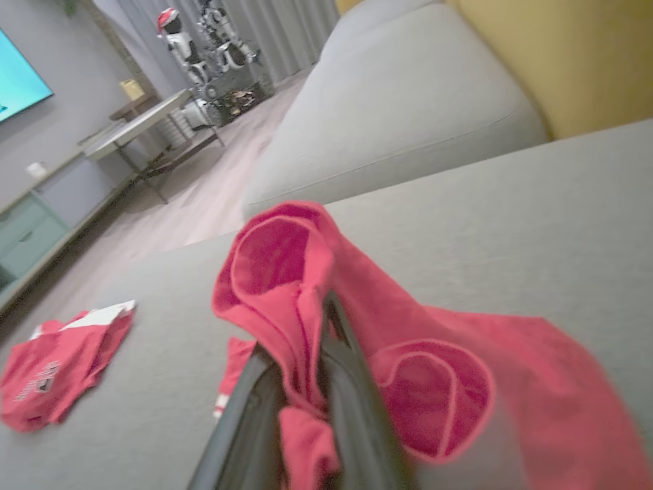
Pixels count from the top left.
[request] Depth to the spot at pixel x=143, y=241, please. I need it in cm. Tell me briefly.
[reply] The spot at pixel x=143, y=241 is at a depth of 178.6 cm.
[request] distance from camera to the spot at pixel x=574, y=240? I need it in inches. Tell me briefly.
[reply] The z-distance from the camera to the spot at pixel x=574, y=240 is 9.8 in.
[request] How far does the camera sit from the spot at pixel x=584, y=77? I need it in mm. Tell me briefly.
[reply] The range from the camera to the spot at pixel x=584, y=77 is 447 mm.
